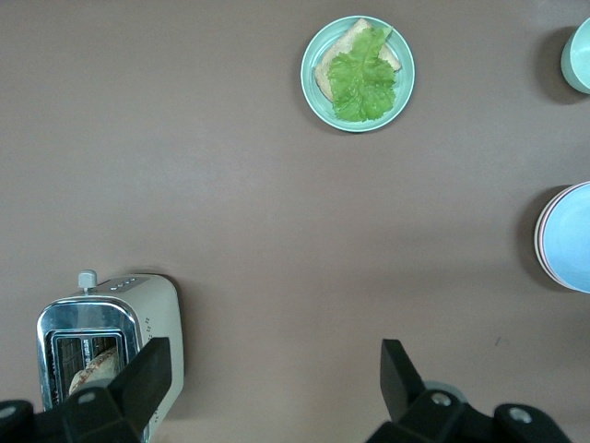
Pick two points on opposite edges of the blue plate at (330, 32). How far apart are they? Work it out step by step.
Actual span ~ 19.6 cm
Edge pixels: (300, 73), (414, 73)
Apparent span = 414 - 300 = 114 px
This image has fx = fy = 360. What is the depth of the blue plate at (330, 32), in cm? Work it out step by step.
Depth = focal length * actual span / apparent span = 360 * 19.6 / 114 = 61.9 cm
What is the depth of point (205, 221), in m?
0.665
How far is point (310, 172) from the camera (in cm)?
65.3
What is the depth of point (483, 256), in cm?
65.9
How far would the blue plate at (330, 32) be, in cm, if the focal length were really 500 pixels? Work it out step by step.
Depth = focal length * actual span / apparent span = 500 * 19.6 / 114 = 86.0 cm
